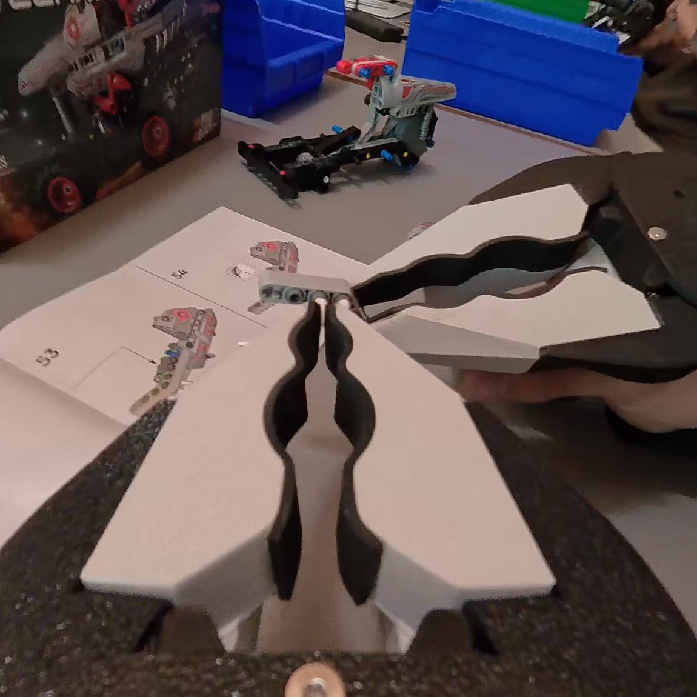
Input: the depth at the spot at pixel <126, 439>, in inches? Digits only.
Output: 3.3
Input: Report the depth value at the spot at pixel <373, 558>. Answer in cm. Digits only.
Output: 6.9
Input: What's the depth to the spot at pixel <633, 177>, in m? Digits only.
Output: 0.189
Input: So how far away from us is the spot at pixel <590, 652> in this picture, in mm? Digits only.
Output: 58
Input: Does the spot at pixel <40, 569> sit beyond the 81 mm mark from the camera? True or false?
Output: false
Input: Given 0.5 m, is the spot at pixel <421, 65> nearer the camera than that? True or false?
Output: false
